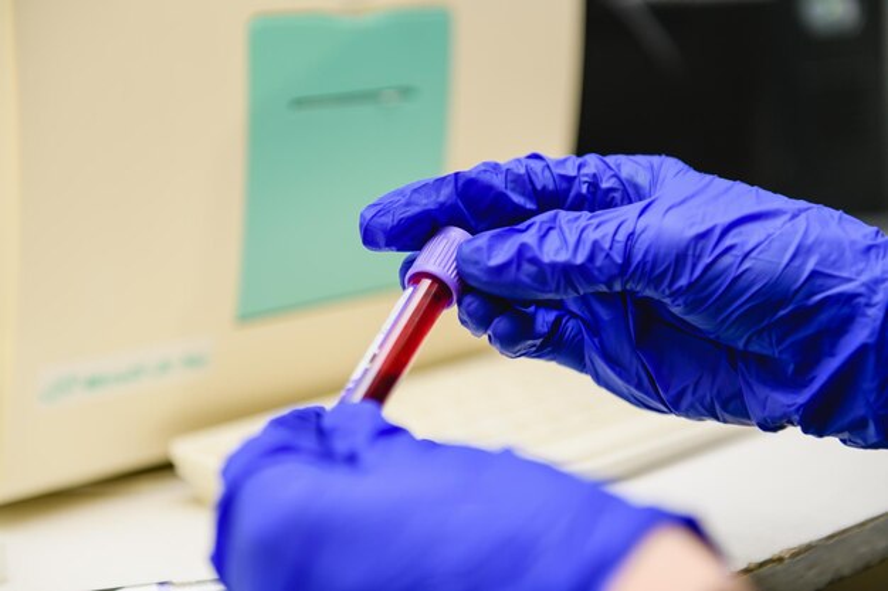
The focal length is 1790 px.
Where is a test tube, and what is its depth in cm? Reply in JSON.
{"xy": [409, 318], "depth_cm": 60.1}
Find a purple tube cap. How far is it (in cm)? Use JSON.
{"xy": [441, 260], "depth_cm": 61.1}
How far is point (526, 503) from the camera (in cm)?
50.1
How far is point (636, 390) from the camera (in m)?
0.666
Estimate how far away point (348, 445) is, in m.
0.532
